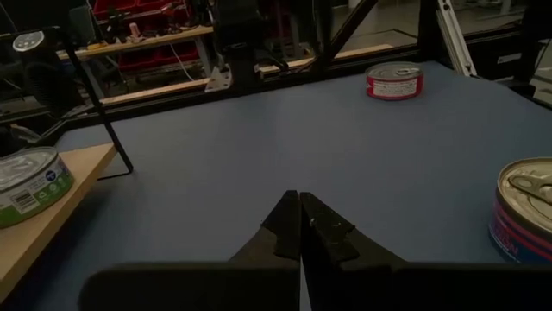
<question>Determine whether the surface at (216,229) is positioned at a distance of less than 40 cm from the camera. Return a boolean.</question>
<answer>True</answer>
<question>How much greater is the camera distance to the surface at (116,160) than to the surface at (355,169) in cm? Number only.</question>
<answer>10.6</answer>
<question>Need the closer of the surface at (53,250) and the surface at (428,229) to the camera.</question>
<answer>surface at (428,229)</answer>
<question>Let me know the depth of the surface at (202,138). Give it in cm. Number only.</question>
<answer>41.6</answer>
